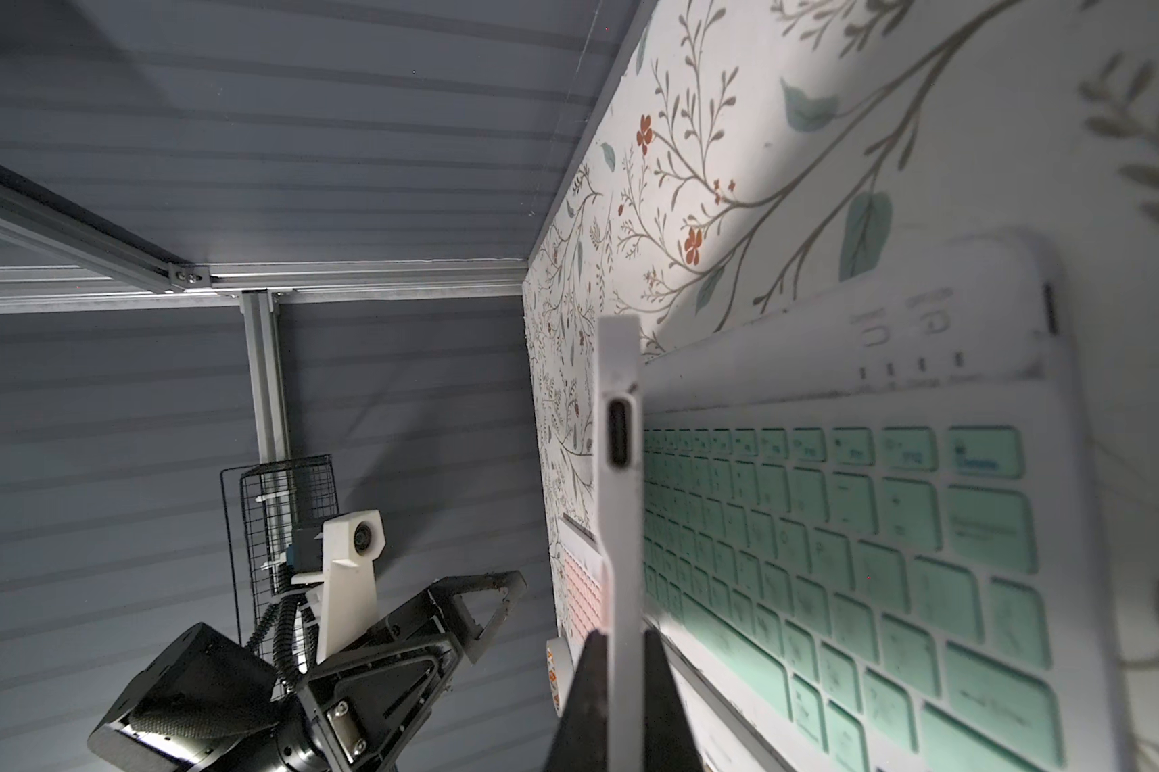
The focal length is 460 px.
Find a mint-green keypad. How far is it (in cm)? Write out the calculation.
Position in the image: (989, 516)
Endpoints: (988, 564), (995, 490)
Size in pixels = √((995 − 988)² + (564 − 490)²) = 74 px
Real size ≈ 1.4 cm
Depth = focal length × real size / size in pixels = 460 × 1.4 / 74 = 8.7 cm
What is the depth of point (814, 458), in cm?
13.1
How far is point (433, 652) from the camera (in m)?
0.273
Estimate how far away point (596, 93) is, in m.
0.333
